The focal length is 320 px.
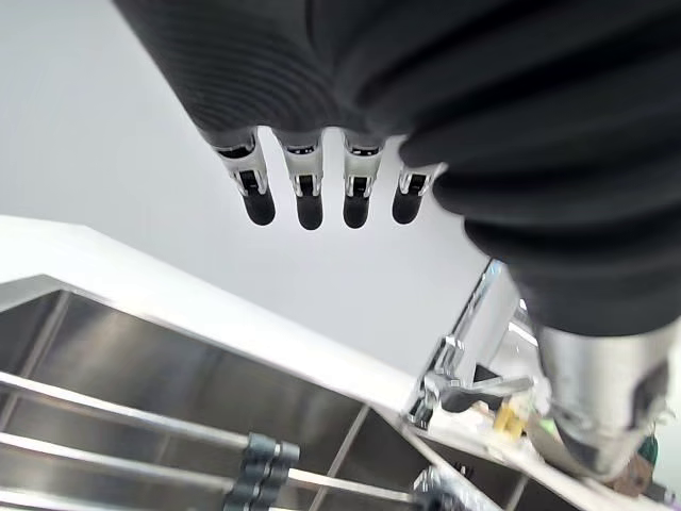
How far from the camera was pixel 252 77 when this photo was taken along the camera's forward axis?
2.60 inches

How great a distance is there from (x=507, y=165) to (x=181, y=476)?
0.26 m

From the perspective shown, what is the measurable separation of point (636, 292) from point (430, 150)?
7.2cm

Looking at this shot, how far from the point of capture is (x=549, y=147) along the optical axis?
5.5cm

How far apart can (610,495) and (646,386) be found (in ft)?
2.55

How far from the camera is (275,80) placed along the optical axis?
0.07 m

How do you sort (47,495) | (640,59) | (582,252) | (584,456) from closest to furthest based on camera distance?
(640,59) < (582,252) < (47,495) < (584,456)

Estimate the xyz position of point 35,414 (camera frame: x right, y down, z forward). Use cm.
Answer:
(-17.6, 8.7, 17.9)

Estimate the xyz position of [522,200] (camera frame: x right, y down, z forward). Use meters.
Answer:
(0.033, -0.011, 0.062)

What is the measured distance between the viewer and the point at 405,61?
0.06 m

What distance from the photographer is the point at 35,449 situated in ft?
0.54

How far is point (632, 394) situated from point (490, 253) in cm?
12.6

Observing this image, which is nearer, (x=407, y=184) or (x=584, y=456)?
(x=407, y=184)

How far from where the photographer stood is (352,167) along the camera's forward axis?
0.16 m

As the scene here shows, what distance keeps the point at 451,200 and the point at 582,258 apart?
30 millimetres

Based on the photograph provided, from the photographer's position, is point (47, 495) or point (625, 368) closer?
point (625, 368)

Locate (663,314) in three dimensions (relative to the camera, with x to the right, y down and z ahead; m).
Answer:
(0.094, 0.016, 0.096)

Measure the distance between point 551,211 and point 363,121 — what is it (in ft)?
0.15

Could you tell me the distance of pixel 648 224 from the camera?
0.194 feet

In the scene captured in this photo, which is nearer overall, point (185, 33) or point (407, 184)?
point (185, 33)

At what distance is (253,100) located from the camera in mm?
71

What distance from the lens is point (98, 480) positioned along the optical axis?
0.18 metres

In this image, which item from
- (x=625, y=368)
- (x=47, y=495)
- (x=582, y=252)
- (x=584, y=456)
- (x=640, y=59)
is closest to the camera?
(x=640, y=59)
